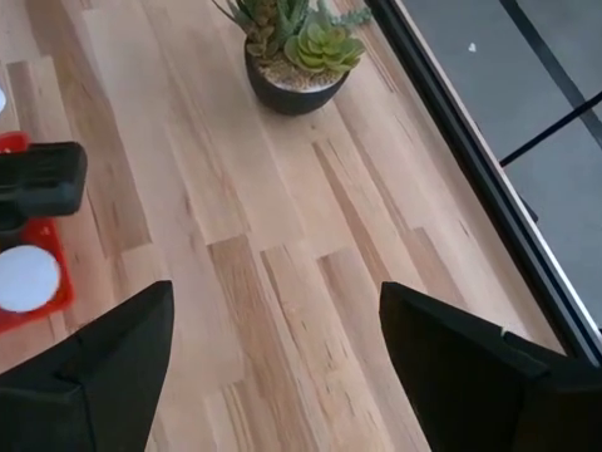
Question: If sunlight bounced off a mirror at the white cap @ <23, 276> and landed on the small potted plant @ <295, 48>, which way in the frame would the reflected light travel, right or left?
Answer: right

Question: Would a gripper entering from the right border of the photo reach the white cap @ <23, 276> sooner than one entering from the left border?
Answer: no

